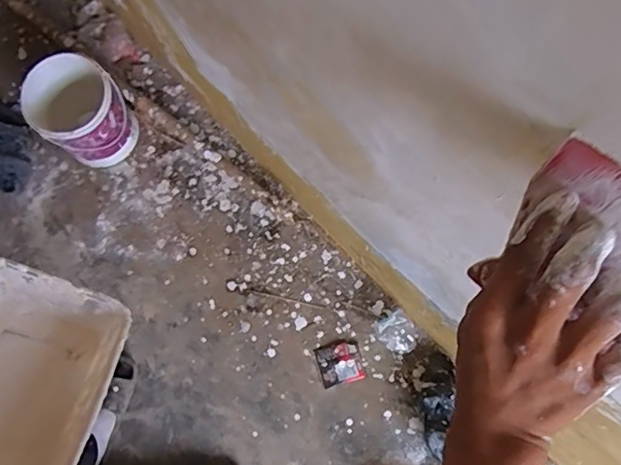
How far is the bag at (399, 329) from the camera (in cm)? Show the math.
Edges: (381, 316), (411, 351)
Real size ≈ 9.8 cm
Size in pixels = sqrt((411 - 381)^2 + (351 - 316)^2) = 46 px
Focal length ≈ 520 px
Depth = focal length * real size / size in pixels = 520 * 9.8 / 46 = 110.8 cm
